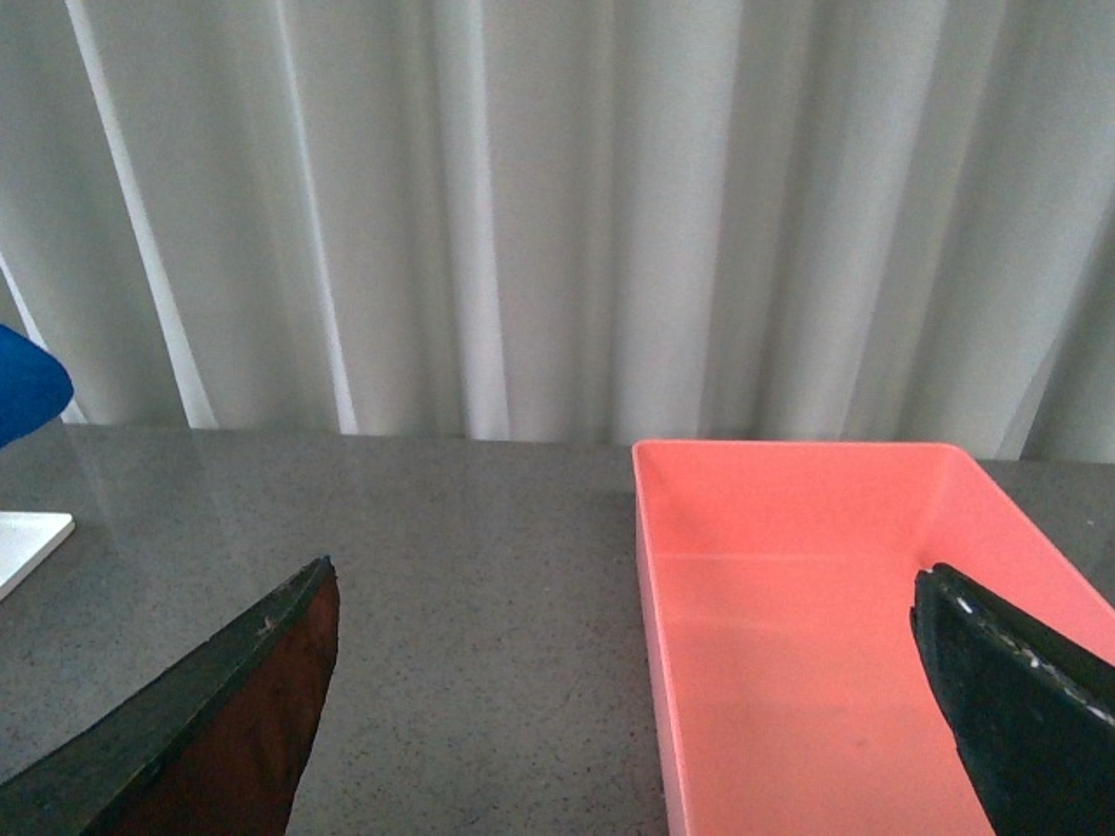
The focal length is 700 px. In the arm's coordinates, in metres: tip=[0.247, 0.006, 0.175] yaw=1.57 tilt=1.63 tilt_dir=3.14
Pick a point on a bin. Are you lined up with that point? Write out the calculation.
Bin: pixel (817, 612)
Where the gripper would land if lowered vertically: below the image
Gap right in the image ≈ 0.171 m
Gap up in the image ≈ 0.303 m
Image right, in the arm's axes = (cos(yaw), sin(yaw)) = (cos(1.57), sin(1.57)) = (0.001, 1.000)
Image up, in the arm's axes = (-sin(yaw), cos(yaw)) = (-1.000, 0.001)
Move = gap right · image right + gap up · image up = 0.171 · (0.001, 1.000) + 0.303 · (-1.000, 0.001) = (-0.303, 0.171) m
Goal = tip + move = (0.247, 0.006) + (-0.303, 0.171) = (-0.056, 0.177) m
Distance to move = √((-0.303)² + 0.171²) = 0.348 m
Lined up (within 0.02 m)? 0.348 ≥ 0.02, so no
